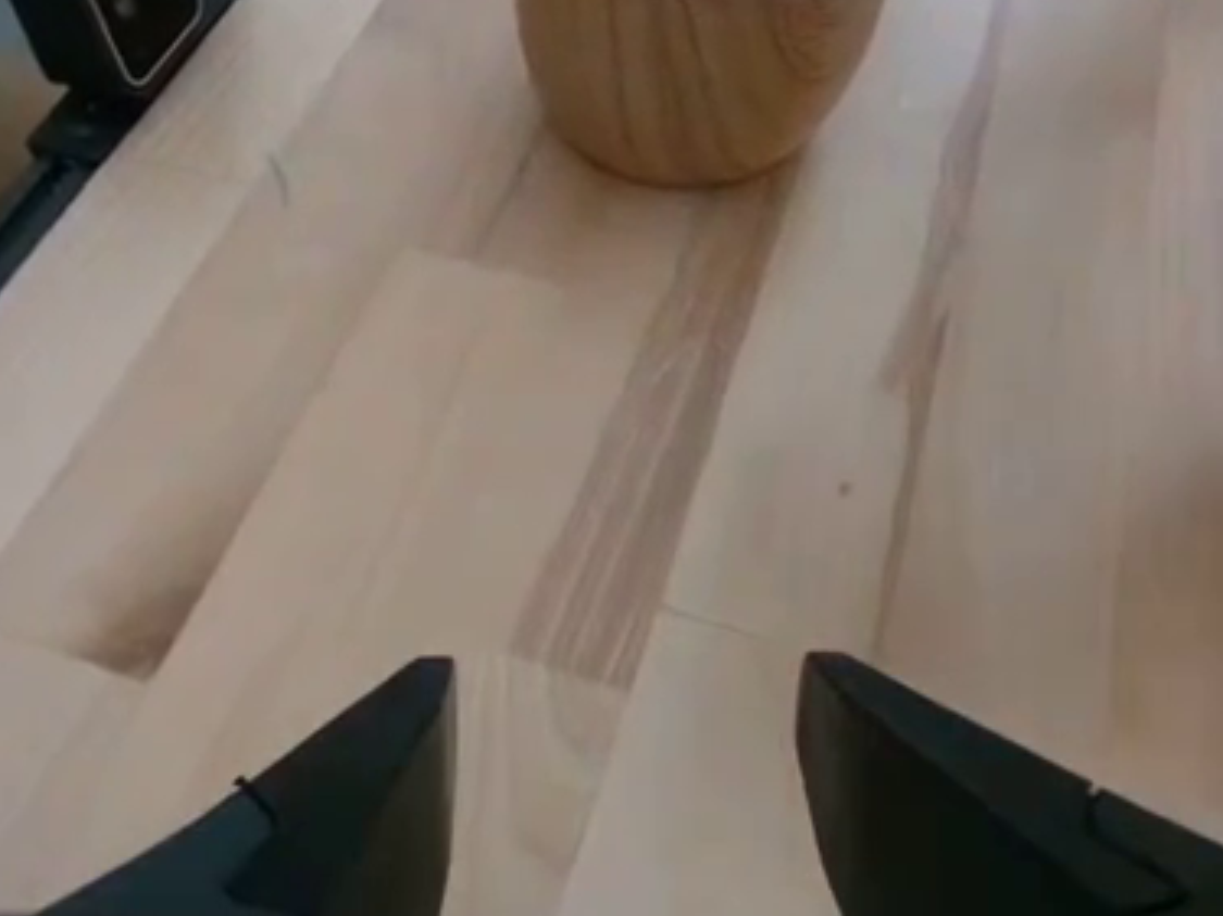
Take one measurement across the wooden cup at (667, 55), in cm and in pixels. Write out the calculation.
True size ≈ 8.3 cm
Edge pixels: (526, 55), (859, 55)
Size in the image = 859 − 526 = 333 px
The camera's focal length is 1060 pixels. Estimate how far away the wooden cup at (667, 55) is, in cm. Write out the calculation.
Depth = focal length × true size / size in the image = 1060 × 8.3 / 333 = 26.4 cm
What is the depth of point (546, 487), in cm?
24.2
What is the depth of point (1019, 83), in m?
0.314
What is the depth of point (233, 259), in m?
0.277
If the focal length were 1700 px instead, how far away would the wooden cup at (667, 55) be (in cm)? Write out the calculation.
Depth = focal length × true size / size in the image = 1700 × 8.3 / 333 = 42.4 cm
